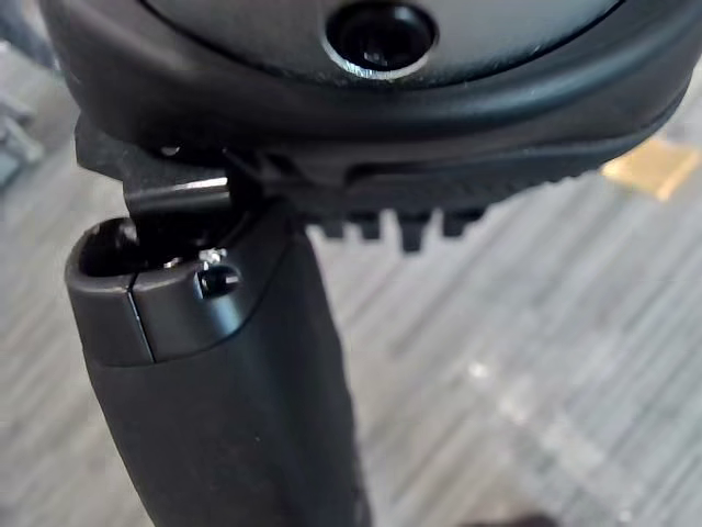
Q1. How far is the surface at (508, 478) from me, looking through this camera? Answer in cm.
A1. 54.2 centimetres

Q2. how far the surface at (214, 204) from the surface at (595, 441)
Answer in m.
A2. 0.661 metres

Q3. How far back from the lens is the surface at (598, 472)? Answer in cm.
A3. 49.7 centimetres

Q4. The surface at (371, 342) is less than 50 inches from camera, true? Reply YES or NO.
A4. YES

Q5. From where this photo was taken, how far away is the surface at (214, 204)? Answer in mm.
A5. 51 millimetres

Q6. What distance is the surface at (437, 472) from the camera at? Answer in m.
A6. 0.586 metres

